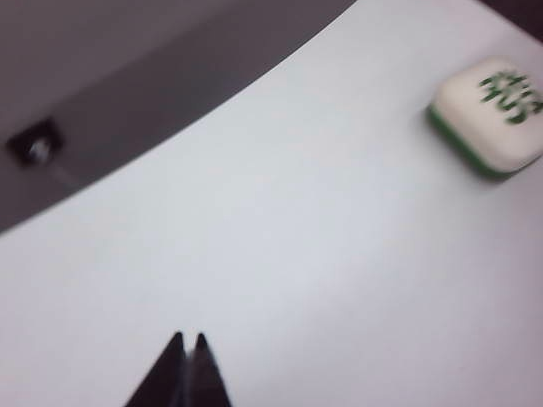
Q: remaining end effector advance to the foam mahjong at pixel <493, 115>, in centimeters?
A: 32.1
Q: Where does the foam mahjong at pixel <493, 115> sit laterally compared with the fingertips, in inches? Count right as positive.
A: 9.5
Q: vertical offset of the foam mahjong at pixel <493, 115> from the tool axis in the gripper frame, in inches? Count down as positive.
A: 3.1
